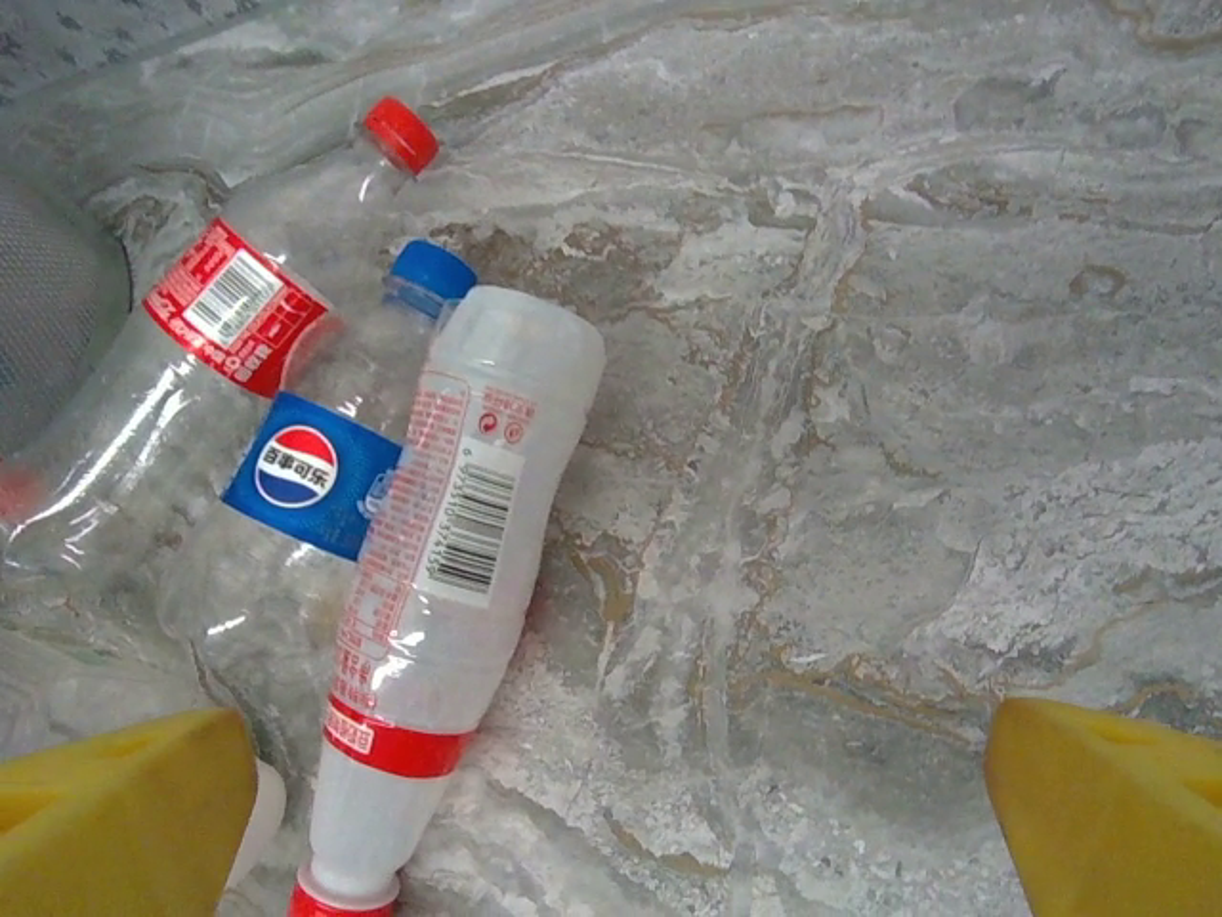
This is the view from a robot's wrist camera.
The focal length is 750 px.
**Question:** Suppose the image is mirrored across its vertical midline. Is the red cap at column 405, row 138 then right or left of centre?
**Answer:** right

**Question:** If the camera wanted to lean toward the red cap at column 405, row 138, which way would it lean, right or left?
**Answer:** left

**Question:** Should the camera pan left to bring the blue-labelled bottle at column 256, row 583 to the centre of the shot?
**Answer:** yes

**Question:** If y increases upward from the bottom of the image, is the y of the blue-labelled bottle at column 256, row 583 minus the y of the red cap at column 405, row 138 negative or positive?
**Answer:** negative

